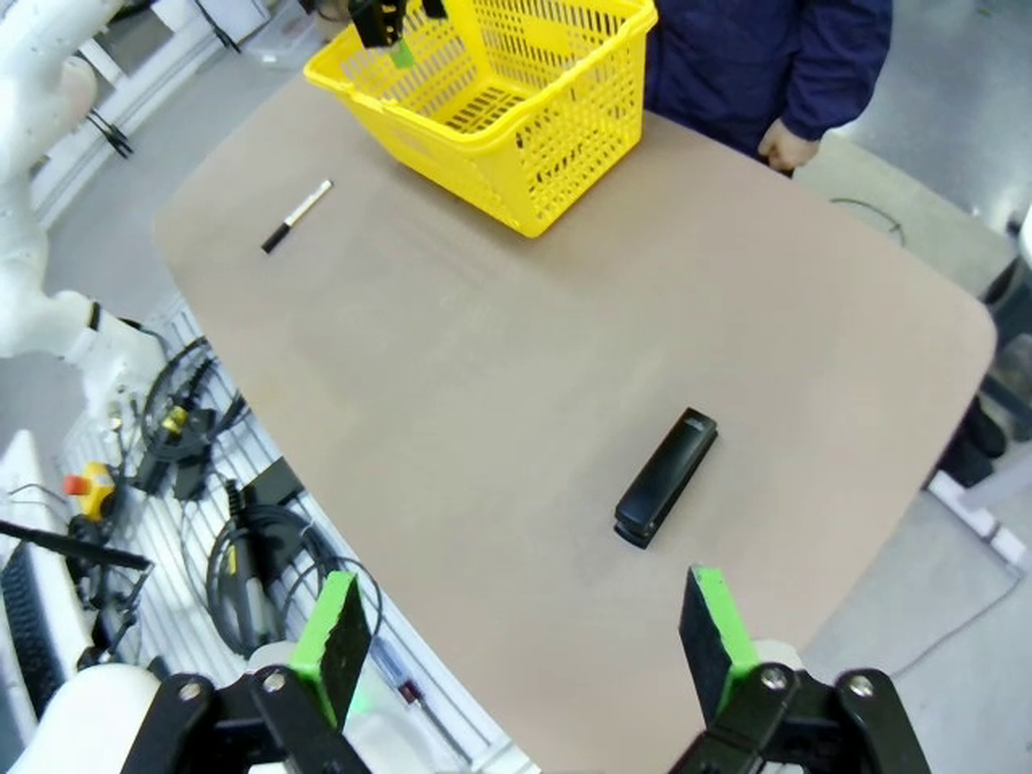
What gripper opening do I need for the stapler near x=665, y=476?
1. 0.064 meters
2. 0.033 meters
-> 2.
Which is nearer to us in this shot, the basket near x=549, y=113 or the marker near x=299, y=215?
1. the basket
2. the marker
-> 1.
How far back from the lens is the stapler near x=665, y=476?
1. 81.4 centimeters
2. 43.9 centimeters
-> 2.
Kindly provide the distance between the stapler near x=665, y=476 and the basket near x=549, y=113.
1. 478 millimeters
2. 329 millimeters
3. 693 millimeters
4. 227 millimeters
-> 2.
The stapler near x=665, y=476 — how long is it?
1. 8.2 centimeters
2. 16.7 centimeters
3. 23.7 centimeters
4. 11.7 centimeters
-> 4.
